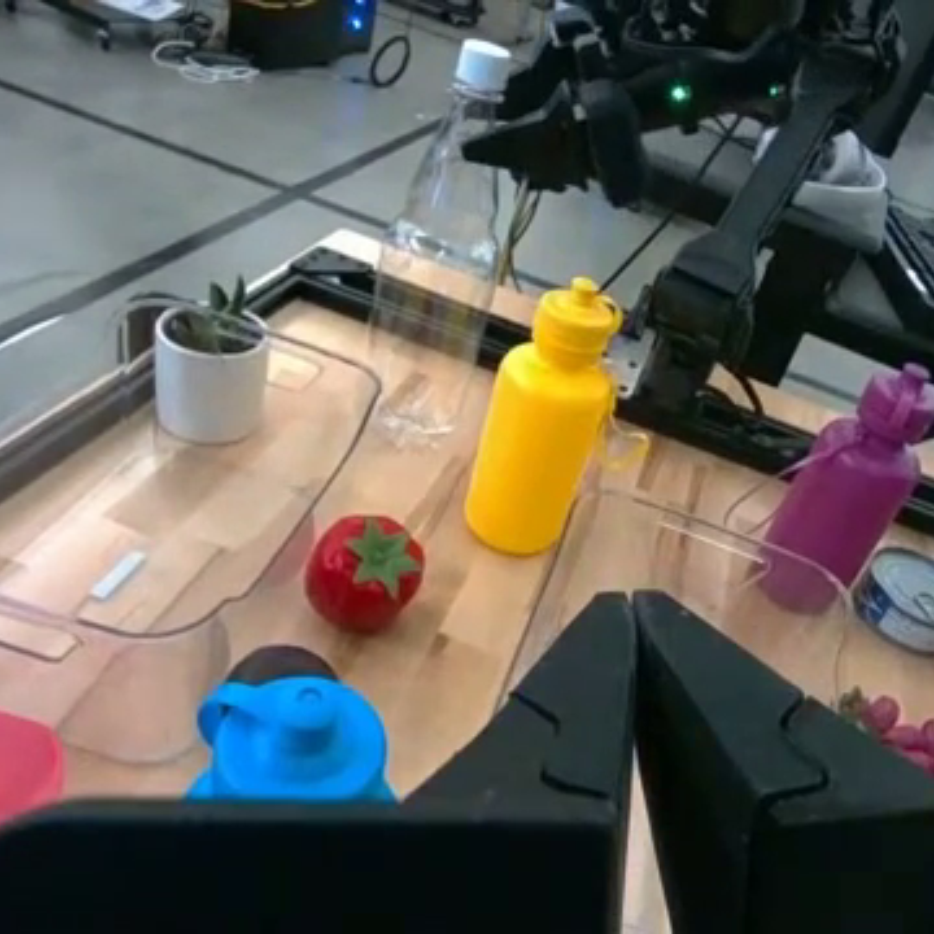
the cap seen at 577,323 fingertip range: 16in
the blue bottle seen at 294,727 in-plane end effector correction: 3in left and 3in down
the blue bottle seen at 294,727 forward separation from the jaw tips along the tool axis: 3in
